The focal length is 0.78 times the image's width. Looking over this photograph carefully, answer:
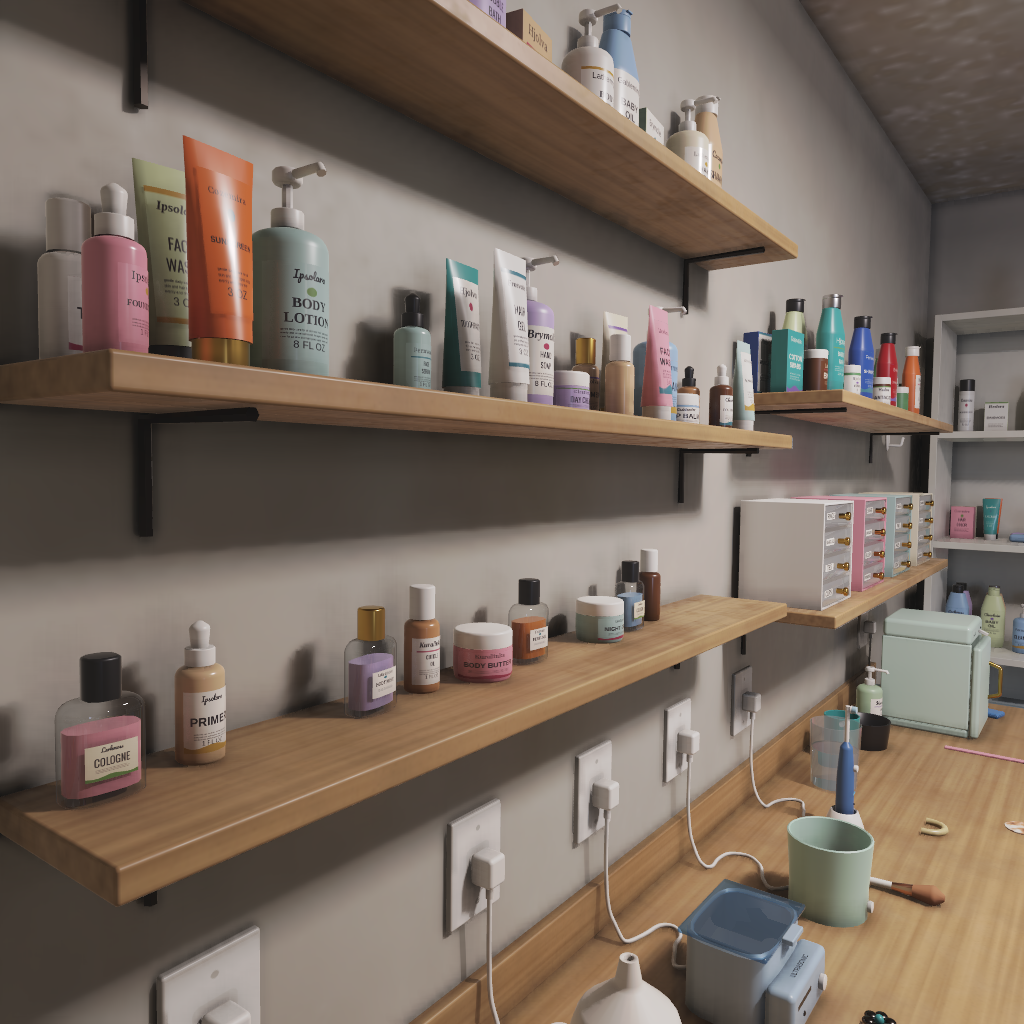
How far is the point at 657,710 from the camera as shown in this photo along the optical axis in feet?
4.201

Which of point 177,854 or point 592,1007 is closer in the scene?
point 177,854

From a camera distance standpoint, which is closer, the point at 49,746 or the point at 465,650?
the point at 49,746

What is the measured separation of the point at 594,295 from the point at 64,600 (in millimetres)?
755

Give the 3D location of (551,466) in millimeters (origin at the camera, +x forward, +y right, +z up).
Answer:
(1008, 49, 57)

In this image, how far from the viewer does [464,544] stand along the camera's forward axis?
87.8cm

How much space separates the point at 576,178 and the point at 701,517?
649 millimetres

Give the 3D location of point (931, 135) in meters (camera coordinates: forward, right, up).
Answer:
(2.346, 1.215, 1.090)

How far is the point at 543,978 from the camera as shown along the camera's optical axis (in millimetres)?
1013

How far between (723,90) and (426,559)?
1.053 m

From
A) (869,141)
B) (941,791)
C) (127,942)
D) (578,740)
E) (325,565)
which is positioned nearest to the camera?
(127,942)

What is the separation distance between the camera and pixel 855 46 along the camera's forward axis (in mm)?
1862

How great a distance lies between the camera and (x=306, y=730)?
649 millimetres

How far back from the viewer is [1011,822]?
1490 mm

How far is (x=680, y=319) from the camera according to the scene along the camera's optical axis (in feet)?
4.229

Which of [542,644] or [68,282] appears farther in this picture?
[542,644]

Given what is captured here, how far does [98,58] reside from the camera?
0.545m

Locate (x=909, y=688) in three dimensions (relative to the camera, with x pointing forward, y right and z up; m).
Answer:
(2.033, 0.997, -0.443)

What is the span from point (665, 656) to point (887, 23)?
5.286 ft

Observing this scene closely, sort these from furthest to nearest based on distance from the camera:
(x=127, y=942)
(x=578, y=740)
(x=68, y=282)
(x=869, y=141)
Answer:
(x=869, y=141) → (x=578, y=740) → (x=127, y=942) → (x=68, y=282)

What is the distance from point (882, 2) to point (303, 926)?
197.2 cm

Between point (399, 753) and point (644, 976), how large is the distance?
25.40 inches

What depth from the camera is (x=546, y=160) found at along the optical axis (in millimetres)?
885
